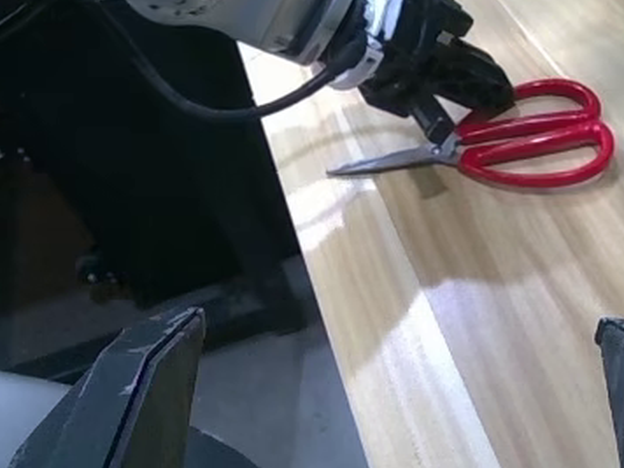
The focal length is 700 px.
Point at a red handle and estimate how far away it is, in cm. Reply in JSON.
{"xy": [479, 160], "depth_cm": 40.1}
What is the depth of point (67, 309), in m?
1.23
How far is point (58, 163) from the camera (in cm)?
92.0
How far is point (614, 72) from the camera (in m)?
0.43
